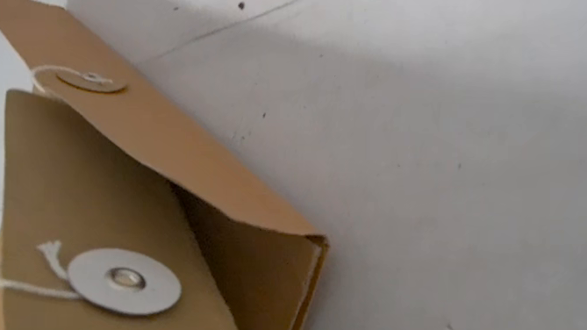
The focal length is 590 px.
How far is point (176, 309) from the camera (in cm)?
14.1
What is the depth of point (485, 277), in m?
0.127
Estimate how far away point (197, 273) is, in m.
0.159
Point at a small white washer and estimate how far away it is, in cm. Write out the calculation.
Position in the image: (128, 283)
Edge pixels: (69, 263), (178, 299)
Apparent span = sqrt((178 - 69)^2 + (299 - 263)^2) = 115 px
Physical span: about 2.6 cm
Distance from the camera = focal length * physical span / apparent span = 590 * 2.6 / 115 = 13.3 cm
